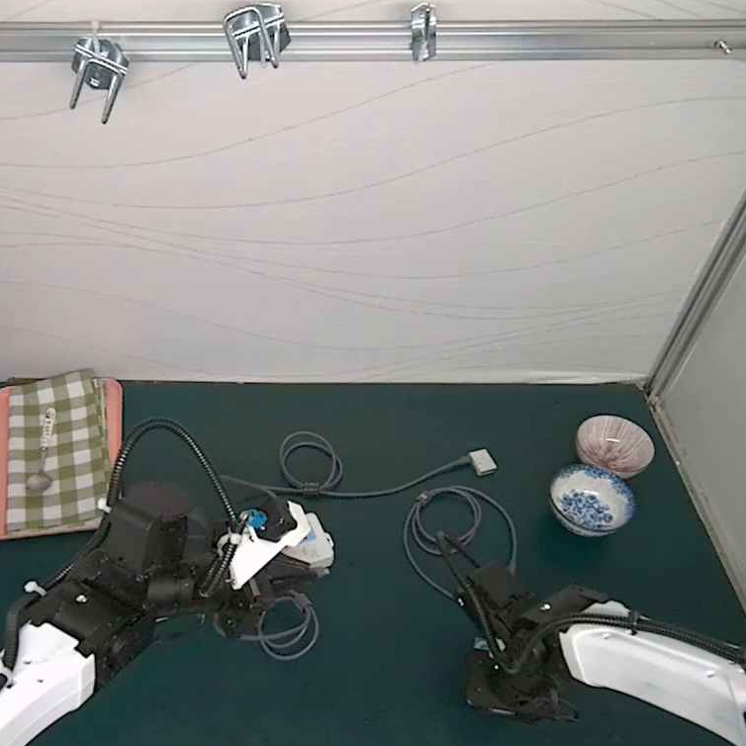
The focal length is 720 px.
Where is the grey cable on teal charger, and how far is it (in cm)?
(311, 462), 111.7 cm
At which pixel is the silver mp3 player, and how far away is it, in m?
(484, 463), 1.118 m
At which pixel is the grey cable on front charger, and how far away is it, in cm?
(286, 617), 95.6 cm
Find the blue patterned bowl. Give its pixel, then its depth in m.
(591, 502), 1.072 m
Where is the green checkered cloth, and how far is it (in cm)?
(57, 423), 117.8 cm
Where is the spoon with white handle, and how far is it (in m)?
(42, 481), 1.092 m
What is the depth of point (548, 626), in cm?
62.3
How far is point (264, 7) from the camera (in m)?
0.796
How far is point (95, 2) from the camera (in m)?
0.801
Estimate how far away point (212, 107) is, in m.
0.902
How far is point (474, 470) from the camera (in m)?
1.130
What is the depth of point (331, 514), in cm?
105.7
